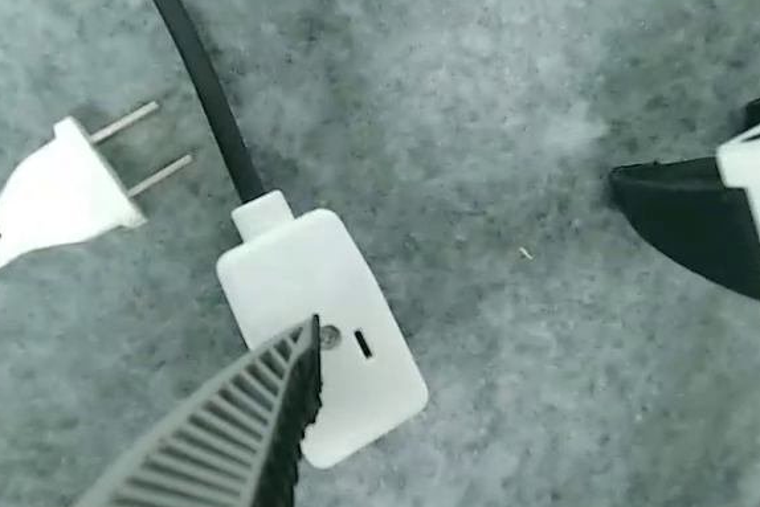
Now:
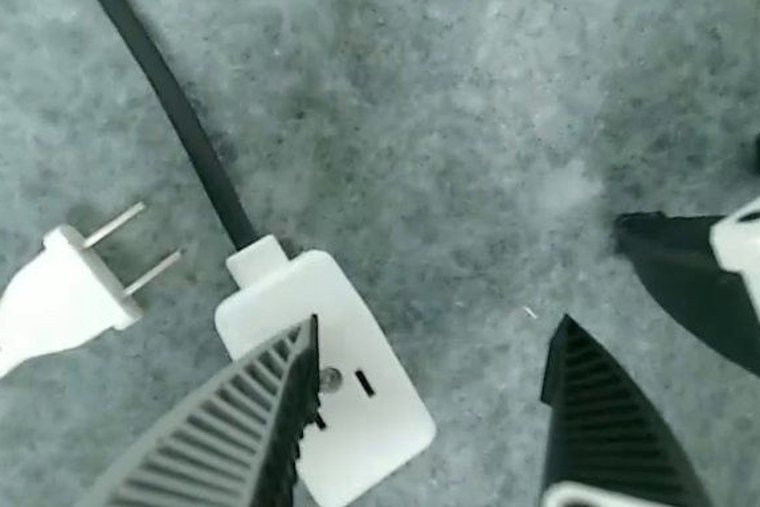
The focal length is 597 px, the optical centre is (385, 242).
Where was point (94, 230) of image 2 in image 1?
[101, 128]
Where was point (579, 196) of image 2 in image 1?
[577, 145]
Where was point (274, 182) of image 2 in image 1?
[283, 100]
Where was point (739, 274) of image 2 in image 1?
[743, 190]
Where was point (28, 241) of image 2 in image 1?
[29, 136]
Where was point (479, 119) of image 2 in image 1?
[486, 61]
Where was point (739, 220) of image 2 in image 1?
[744, 140]
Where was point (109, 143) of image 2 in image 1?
[119, 45]
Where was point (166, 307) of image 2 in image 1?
[166, 216]
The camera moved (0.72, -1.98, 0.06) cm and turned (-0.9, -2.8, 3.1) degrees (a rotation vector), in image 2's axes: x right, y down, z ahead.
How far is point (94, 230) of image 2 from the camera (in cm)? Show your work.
Same point in image 1: (101, 128)
Lens distortion: small
Without the rotation = (101, 128) rotated by (0.9, 2.8, -3.1) degrees = (129, 135)
Parallax in y = 135 - 230 = -95 px
Pixels from centre = 135 - 242 = -107 px
Depth = (focal length * move down - pixels from centre * move ahead) / parallax = (597 * (-1.98) - (-107) * 0.06) / (-95) = (-1182.06 - (-6.42)) / (-95) = -1175.64 / (-95) = 12.4 cm
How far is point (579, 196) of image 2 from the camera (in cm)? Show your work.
Same point in image 1: (577, 145)
Lens distortion: small
Without the rotation = (577, 145) rotated by (0.9, 2.8, -3.1) degrees = (604, 122)
Parallax in y = 122 - 196 = -74 px
Pixels from centre = 122 - 242 = -120 px
Depth = (focal length * move down - pixels from centre * move ahead) / parallax = (597 * (-1.98) - (-120) * 0.06) / (-74) = (-1182.06 - (-7.2)) / (-74) = -1174.86 / (-74) = 15.9 cm
